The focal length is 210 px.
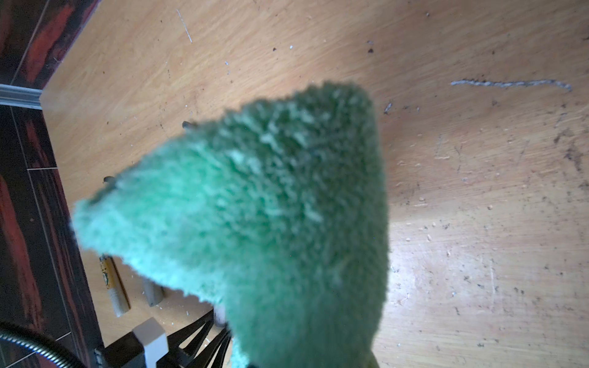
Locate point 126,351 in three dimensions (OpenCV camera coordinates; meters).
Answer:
(-0.162, 0.150, 0.195)

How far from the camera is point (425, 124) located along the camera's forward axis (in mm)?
169

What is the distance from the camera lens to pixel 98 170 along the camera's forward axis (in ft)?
1.58

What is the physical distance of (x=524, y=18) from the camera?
0.14 meters

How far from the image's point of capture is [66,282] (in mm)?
627

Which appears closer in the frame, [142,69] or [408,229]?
[408,229]

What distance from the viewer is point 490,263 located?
16.1 cm

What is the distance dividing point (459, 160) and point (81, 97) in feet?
2.34

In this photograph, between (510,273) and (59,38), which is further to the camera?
(59,38)

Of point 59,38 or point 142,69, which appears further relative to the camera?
point 59,38

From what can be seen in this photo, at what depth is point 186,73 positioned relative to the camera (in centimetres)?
29.6

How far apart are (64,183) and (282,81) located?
0.77 m

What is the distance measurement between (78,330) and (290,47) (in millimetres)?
970

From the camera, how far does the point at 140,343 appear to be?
202 mm

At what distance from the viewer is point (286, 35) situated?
216mm

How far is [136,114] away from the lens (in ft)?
1.23

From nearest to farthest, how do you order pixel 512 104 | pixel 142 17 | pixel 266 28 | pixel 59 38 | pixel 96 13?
pixel 512 104, pixel 266 28, pixel 142 17, pixel 96 13, pixel 59 38

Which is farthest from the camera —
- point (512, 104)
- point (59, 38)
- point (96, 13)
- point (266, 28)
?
point (59, 38)

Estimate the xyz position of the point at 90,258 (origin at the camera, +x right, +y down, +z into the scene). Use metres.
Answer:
(-0.577, 0.196, 0.572)

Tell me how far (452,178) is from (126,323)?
75.1 centimetres

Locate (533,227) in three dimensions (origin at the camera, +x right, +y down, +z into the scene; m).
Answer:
(0.169, 0.030, 0.147)

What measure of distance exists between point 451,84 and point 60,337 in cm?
105.2

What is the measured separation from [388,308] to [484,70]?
0.669ft
